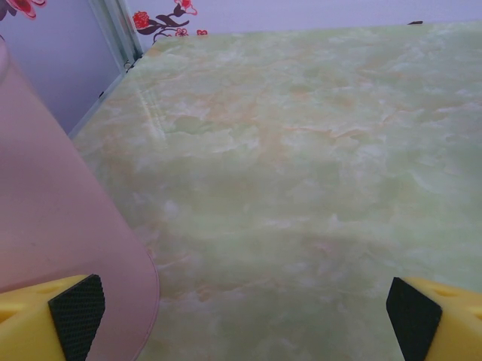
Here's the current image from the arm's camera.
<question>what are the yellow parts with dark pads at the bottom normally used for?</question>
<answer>gripping things</answer>
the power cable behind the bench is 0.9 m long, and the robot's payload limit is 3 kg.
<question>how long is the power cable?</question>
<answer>0.9 m</answer>
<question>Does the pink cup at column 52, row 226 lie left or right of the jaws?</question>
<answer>Left.</answer>
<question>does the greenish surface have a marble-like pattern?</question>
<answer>yes, it has a marble-like pattern.</answer>
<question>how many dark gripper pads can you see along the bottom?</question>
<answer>two</answer>
